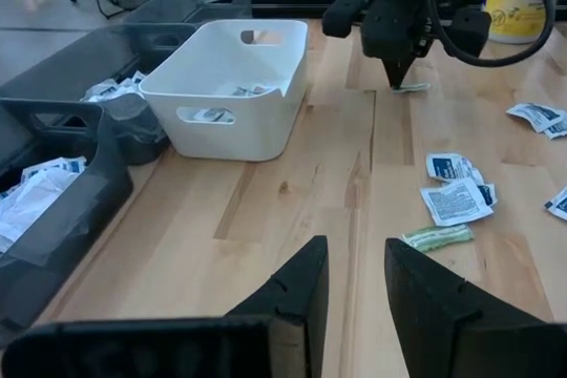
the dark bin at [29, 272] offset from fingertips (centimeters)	left 22.3, down 8.0, forward 10.8
